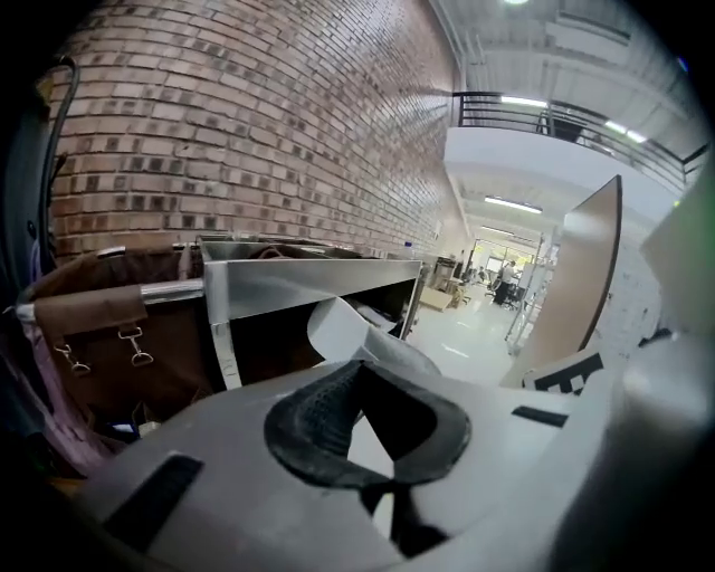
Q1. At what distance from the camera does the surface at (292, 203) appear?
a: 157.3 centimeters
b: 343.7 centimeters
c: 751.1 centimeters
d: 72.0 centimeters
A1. d

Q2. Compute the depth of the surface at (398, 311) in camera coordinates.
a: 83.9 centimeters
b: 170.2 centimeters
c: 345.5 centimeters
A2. a

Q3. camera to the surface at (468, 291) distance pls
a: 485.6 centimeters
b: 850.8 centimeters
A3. a

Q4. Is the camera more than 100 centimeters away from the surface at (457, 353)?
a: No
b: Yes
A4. b

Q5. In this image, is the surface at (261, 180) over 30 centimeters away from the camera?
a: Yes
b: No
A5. a

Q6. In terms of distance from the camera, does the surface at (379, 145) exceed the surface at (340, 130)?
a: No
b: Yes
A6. b

